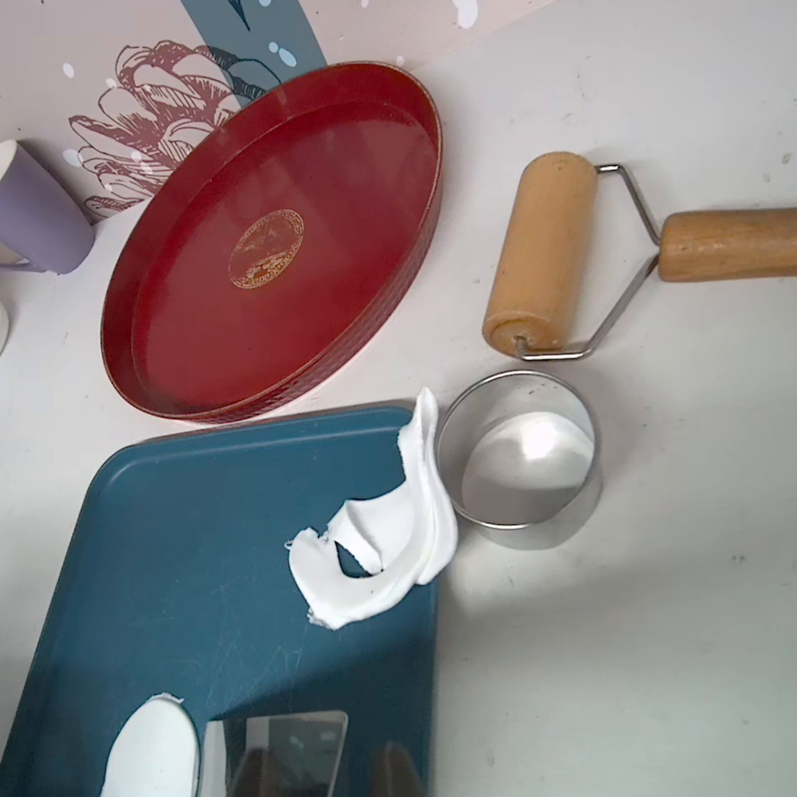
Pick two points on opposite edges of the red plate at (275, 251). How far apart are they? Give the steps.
True span ≈ 29.8 cm
Opposite edges: (141, 409), (417, 82)
Span in pixels = √((417 − 141)² + (409 − 82)²) = 428 px
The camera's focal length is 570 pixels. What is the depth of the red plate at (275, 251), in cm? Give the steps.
Depth = focal length × true span ÷ span in pixels = 570 × 29.8 ÷ 428 = 39.7 cm
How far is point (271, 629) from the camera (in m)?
0.298
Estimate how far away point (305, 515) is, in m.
0.318
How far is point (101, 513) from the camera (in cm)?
40.8
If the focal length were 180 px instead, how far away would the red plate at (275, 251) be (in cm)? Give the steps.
Depth = focal length × true span ÷ span in pixels = 180 × 29.8 ÷ 428 = 12.5 cm
